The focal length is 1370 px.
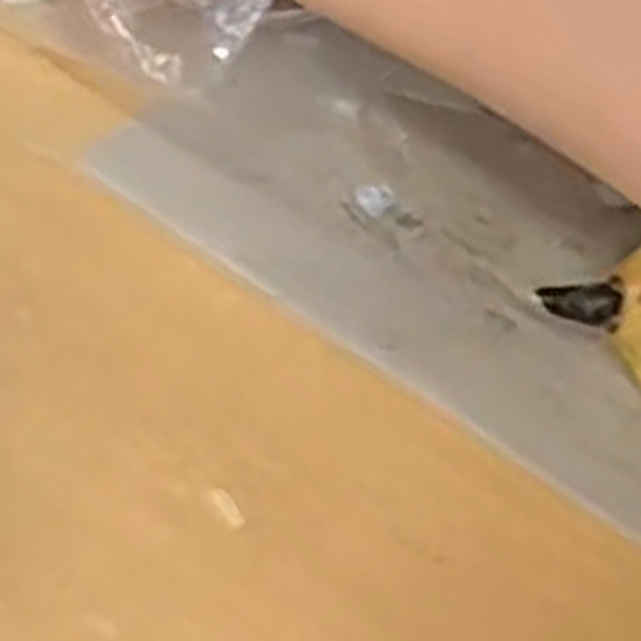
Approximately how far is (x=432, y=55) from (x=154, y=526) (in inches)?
5.93

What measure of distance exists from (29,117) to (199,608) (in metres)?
0.177

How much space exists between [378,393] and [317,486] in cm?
3.5

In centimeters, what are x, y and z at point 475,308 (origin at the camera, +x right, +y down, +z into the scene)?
(4.7, -0.4, 42.5)

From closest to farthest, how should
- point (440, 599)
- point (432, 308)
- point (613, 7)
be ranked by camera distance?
point (613, 7) < point (440, 599) < point (432, 308)

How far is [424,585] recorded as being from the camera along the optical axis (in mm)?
380

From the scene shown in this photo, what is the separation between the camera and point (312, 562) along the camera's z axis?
0.378 meters

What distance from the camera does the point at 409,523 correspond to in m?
0.388

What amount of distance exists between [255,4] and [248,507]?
0.143 m

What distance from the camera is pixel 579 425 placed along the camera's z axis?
0.406 m

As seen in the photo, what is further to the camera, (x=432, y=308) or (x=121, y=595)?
(x=432, y=308)

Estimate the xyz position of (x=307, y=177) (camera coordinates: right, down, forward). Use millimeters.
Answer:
(-4, -46, 441)

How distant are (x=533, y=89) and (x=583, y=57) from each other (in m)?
0.022

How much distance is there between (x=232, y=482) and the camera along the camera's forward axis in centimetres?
38.6

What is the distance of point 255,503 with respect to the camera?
1.258 feet

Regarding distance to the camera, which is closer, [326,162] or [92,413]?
[92,413]

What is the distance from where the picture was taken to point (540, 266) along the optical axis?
1.436 feet

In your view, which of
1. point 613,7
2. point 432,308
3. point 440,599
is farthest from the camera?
point 432,308

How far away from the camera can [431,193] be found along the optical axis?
0.449 m

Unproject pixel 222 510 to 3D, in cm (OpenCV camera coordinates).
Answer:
(-2.7, 5.2, 38.1)

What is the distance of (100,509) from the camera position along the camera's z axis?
378mm

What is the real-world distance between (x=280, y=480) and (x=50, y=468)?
64 mm
